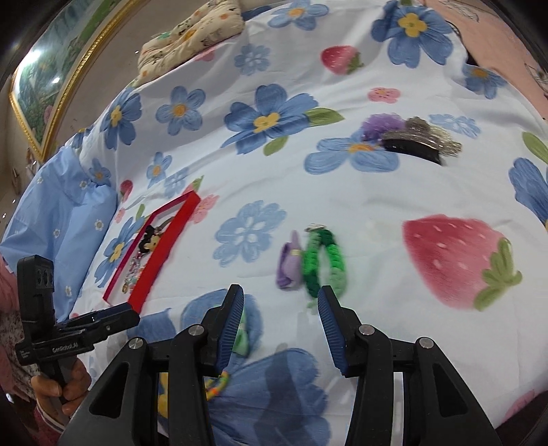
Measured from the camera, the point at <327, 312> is 0.10 metres away.
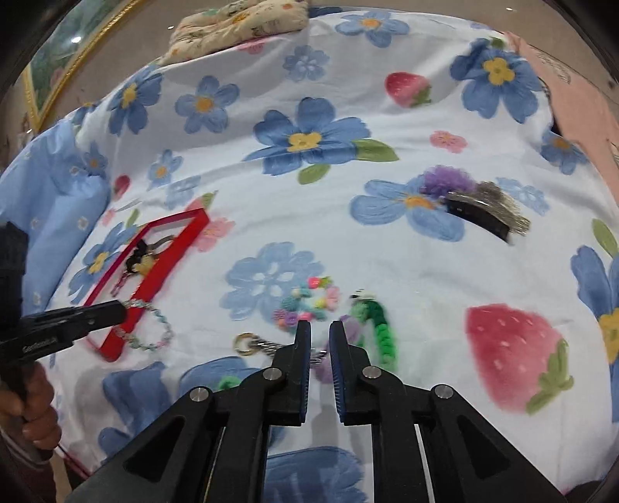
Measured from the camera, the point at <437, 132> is 0.40 metres away.
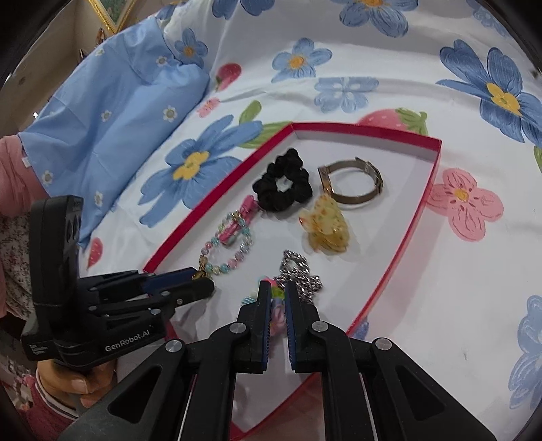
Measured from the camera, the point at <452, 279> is 0.10 metres away.
